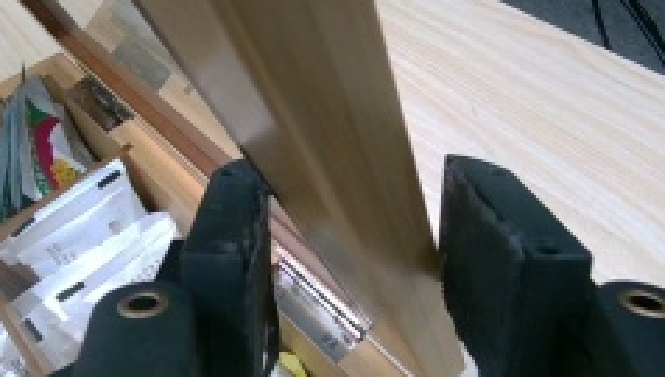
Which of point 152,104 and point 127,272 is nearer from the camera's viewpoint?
point 127,272

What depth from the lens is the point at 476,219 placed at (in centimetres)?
8.7

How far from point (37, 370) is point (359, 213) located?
0.481 feet

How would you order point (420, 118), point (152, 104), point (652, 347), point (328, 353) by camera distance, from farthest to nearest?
1. point (420, 118)
2. point (152, 104)
3. point (328, 353)
4. point (652, 347)

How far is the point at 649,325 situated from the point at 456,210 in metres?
0.033

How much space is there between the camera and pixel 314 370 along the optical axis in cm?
20.1

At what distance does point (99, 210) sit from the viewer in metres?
0.233

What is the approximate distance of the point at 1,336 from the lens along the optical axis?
7.98 inches

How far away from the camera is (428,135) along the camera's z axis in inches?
13.38

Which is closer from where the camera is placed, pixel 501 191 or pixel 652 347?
pixel 652 347

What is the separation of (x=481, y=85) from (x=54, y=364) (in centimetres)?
27.3

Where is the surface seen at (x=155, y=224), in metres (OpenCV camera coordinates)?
(-0.067, 0.014, 0.226)

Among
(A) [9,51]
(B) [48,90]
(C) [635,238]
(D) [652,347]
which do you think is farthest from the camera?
(A) [9,51]

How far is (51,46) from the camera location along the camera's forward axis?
403 mm

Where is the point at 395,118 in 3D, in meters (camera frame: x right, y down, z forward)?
(0.008, -0.009, 0.075)

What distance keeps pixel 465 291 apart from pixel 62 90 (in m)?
0.231

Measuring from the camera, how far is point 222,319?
0.070m

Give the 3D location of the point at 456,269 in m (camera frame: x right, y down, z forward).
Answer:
(0.019, 0.012, 0.094)

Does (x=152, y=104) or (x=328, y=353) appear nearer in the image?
(x=328, y=353)

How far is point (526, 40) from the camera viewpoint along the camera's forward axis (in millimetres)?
388

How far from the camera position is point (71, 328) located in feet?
0.674

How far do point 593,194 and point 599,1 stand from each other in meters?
1.300
